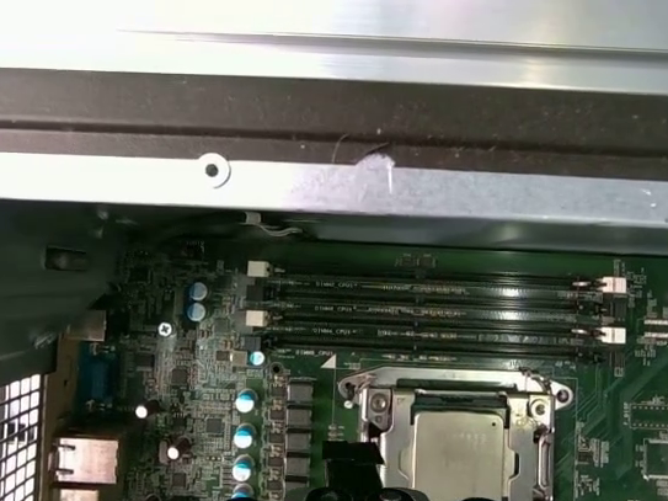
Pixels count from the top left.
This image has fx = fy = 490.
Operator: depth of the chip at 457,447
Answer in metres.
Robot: 0.206
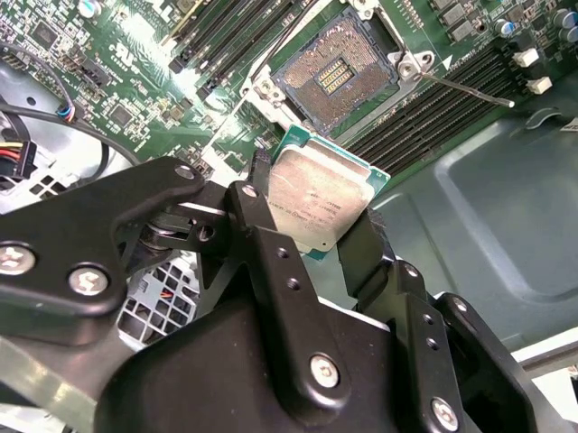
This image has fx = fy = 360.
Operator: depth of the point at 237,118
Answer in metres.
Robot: 0.234
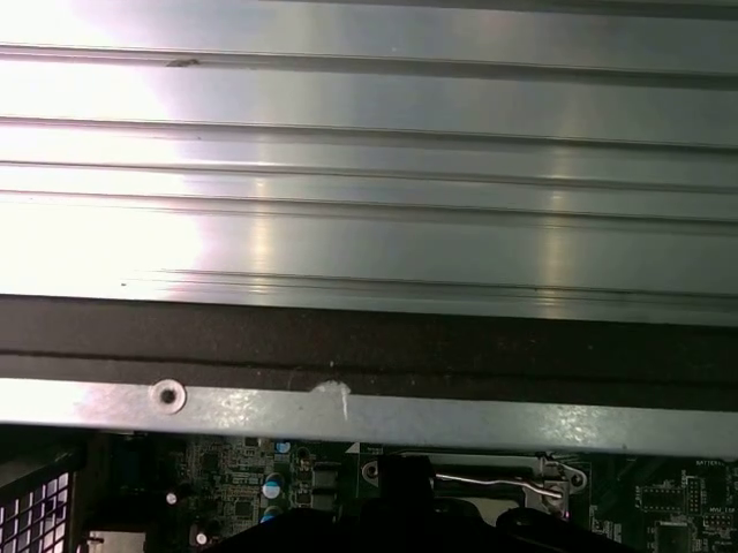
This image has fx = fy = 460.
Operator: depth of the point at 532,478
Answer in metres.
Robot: 0.205
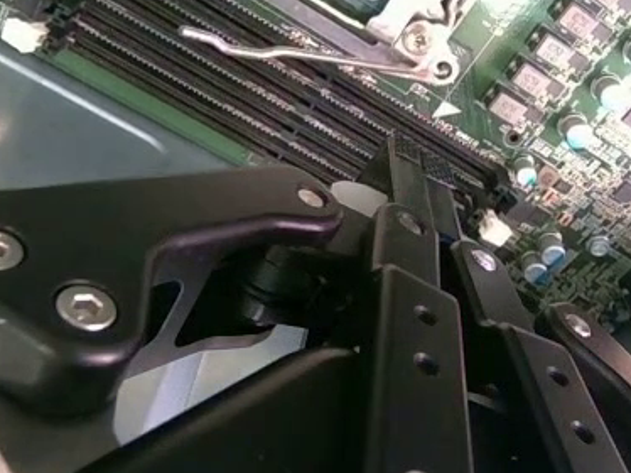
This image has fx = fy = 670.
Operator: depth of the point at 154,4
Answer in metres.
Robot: 0.189
